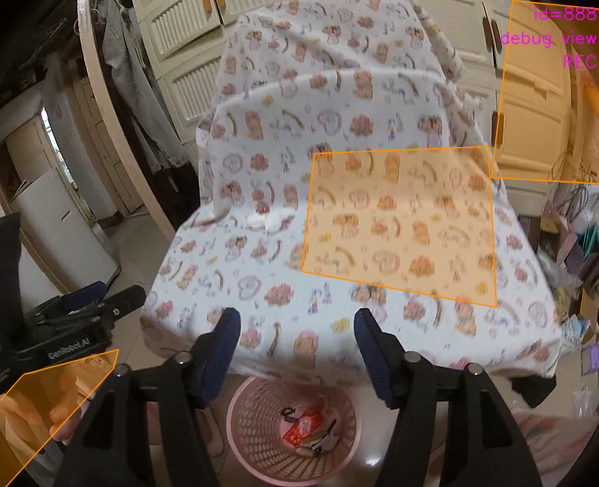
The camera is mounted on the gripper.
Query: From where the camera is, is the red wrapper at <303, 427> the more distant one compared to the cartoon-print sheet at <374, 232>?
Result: Yes.
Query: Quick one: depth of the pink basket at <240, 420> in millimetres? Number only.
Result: 348
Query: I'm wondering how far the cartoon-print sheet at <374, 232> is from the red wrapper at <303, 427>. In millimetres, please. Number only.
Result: 496
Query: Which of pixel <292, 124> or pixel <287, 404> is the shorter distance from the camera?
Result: pixel <292, 124>
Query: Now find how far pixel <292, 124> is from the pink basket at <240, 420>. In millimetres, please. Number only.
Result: 520
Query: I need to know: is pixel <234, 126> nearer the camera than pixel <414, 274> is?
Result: No.
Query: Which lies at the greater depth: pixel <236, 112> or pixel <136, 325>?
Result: pixel <136, 325>
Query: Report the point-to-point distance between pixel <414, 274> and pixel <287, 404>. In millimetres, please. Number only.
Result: 472
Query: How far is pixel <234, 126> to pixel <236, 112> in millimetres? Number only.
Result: 23
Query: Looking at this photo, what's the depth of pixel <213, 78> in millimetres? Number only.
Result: 446
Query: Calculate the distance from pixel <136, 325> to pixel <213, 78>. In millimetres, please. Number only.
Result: 1029
